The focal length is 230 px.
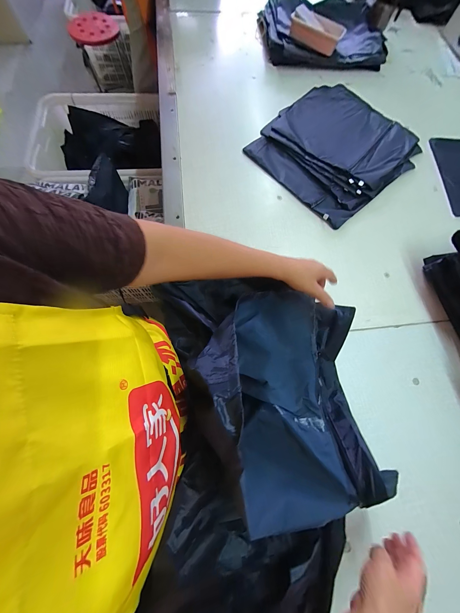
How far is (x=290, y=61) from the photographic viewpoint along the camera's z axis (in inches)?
29.34

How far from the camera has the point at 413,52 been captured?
83.3 centimetres

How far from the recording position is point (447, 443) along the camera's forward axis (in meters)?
0.444

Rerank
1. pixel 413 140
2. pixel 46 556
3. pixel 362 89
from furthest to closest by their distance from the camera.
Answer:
pixel 362 89
pixel 413 140
pixel 46 556

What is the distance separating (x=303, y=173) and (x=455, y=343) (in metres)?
0.548

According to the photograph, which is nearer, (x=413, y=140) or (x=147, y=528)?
(x=147, y=528)

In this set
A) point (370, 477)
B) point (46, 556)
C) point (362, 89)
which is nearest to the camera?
point (46, 556)

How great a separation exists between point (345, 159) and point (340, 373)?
22.94 inches

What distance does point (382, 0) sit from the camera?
79.3 centimetres

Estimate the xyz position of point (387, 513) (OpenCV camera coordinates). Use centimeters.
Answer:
(28.1, 36.9, 40.8)

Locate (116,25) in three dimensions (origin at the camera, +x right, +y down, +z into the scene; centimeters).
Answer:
(-63.9, -157.8, 128.7)

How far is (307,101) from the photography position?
704 millimetres

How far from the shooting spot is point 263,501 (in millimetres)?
311

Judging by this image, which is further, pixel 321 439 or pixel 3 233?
pixel 321 439

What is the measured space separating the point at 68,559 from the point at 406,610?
372 millimetres

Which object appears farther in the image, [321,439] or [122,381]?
[321,439]

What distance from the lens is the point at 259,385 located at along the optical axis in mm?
371

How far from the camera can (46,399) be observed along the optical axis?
0.508 feet

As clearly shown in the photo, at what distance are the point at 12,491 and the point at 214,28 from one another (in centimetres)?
150.4

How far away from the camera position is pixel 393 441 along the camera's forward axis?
442mm

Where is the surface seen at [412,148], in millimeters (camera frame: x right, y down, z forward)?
(521, -451, 655)

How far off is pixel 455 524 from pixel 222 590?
41.9 centimetres

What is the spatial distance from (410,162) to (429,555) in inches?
34.95
